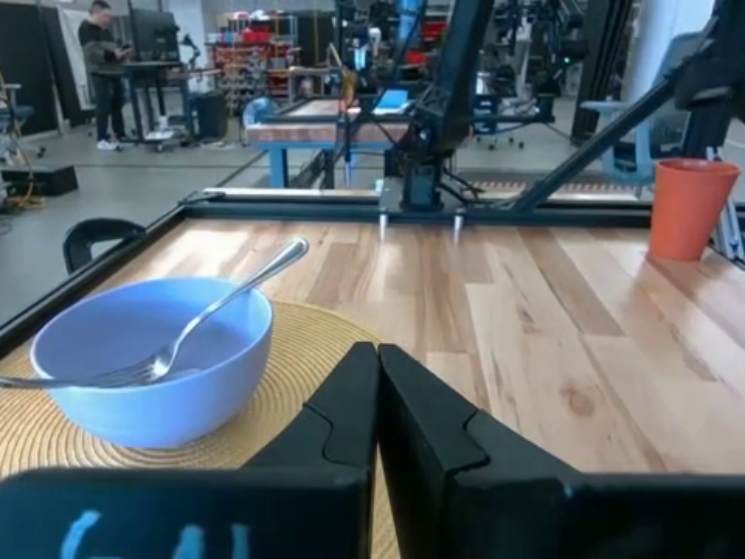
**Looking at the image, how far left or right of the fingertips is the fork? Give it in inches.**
Approximately 5.5 in left.

